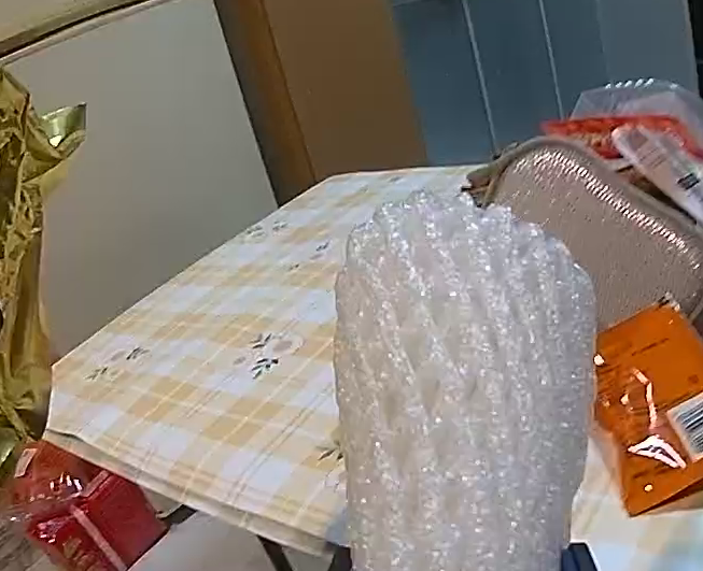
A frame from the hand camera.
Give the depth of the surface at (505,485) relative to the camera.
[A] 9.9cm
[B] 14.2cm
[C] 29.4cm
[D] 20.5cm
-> [A]
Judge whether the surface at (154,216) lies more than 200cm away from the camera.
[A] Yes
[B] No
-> [B]
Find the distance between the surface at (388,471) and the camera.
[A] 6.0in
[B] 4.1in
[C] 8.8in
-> [B]
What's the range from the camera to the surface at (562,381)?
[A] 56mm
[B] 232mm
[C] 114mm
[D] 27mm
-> [C]
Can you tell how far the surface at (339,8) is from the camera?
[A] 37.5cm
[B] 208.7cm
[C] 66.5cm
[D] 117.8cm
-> [D]
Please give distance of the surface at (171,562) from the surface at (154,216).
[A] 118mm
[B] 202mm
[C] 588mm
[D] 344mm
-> [C]
